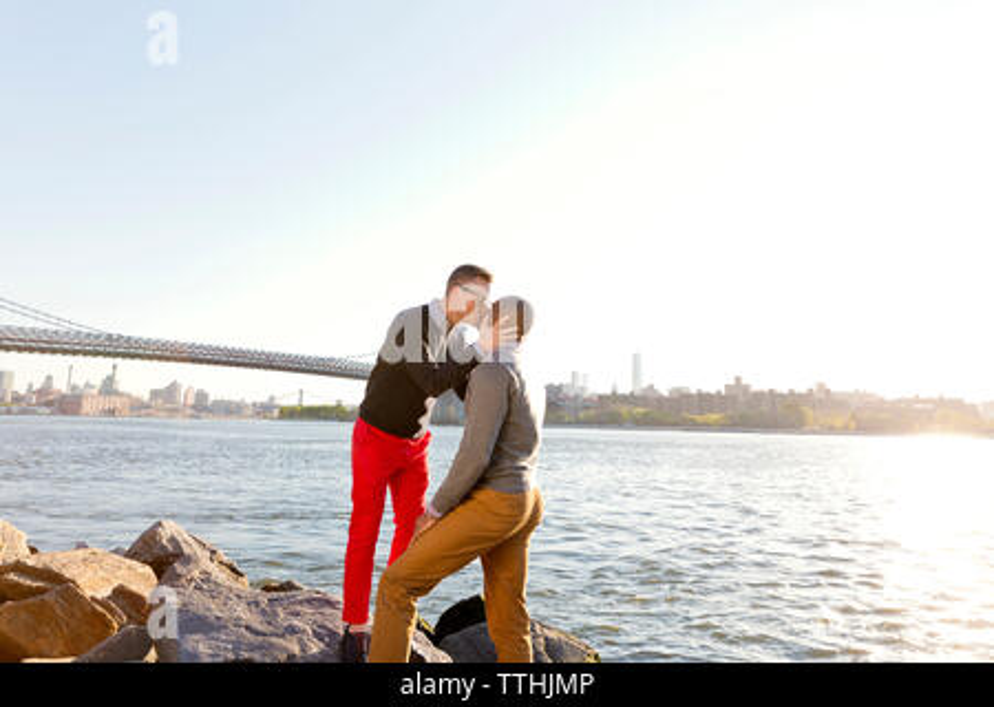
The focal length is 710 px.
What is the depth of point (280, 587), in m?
6.062
